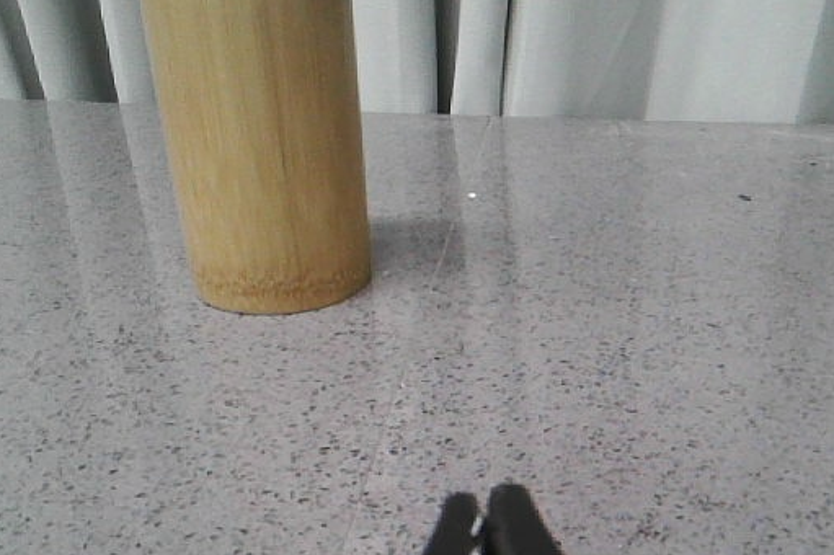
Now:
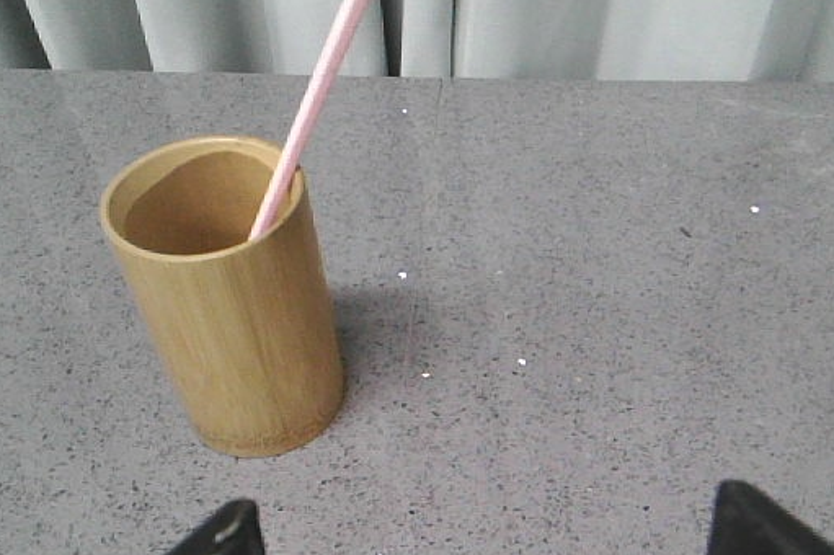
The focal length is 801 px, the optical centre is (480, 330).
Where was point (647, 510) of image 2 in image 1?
[722, 367]
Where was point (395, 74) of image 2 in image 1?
[445, 111]
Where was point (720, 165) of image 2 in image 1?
[776, 163]
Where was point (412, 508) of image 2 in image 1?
[438, 355]
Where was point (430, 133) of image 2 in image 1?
[476, 141]
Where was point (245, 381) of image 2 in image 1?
[262, 181]
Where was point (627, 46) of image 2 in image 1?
[672, 98]
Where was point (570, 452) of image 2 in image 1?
[626, 325]
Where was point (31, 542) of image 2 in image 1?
out of view
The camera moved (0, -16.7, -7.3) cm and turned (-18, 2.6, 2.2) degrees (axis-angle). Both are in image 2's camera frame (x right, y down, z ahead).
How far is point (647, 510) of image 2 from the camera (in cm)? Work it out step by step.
Match in image 1: (722, 367)
Lens distortion: small
Without the rotation = (722, 367) rotated by (18, -2.6, -2.2) degrees = (687, 102)
Disparity in y = 102 - 510 = -408 px
Pixels from centre = 102 - 330 = -228 px
Depth = (focal length · move down - pixels from centre · move ahead) / disparity = (801 · (-16.7) - (-228) · (-7.3)) / (-408) = (-13376.7 - 1664.4) / (-408) = -15041.1 / (-408) = 36.9 cm
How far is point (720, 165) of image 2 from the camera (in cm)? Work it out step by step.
Match in image 1: (776, 163)
Lens distortion: small
Without the rotation = (776, 163) rotated by (18, -2.6, -2.2) degrees = (758, -135)
Disparity in y = -135 - 165 = -300 px
Pixels from centre = -135 - 330 = -465 px
Depth = (focal length · move down - pixels from centre · move ahead) / disparity = (801 · (-16.7) - (-465) · (-7.3)) / (-300) = (-13376.7 - 3394.5) / (-300) = -16771.2 / (-300) = 55.9 cm
